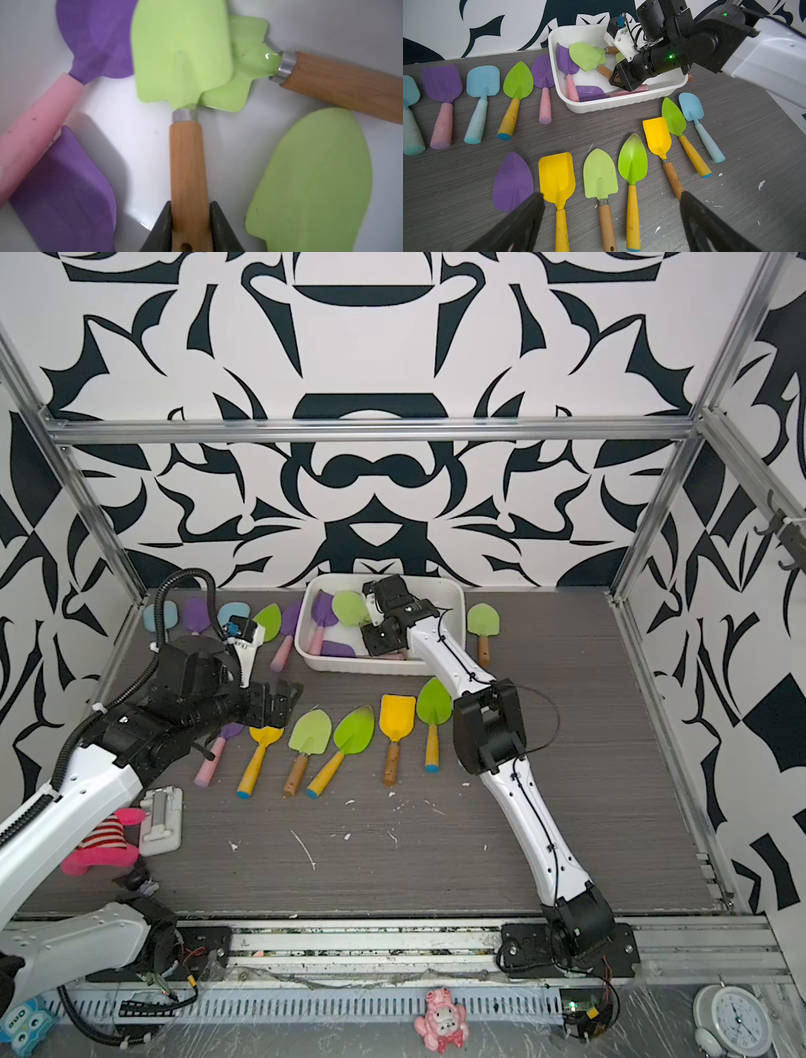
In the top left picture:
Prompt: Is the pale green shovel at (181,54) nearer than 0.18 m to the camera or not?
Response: yes

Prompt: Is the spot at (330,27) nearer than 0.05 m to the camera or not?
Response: no

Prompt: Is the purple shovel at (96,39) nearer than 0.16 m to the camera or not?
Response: yes

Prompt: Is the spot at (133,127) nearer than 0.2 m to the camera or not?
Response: yes

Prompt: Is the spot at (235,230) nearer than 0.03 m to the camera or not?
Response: no

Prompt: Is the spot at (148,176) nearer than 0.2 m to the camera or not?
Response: yes

